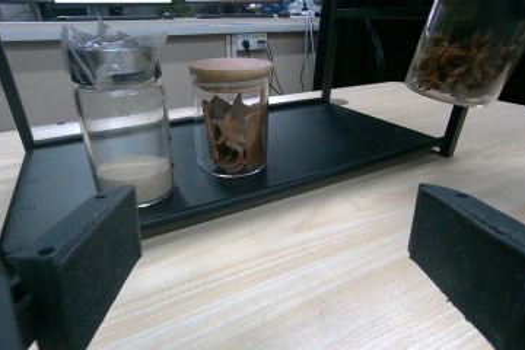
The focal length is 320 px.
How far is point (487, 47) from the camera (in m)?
0.202
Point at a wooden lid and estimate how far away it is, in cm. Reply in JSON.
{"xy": [231, 69], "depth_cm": 23.3}
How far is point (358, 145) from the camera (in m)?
0.335
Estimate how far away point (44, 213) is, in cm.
22.0
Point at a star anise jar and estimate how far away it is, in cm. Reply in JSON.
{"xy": [468, 51], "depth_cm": 20.8}
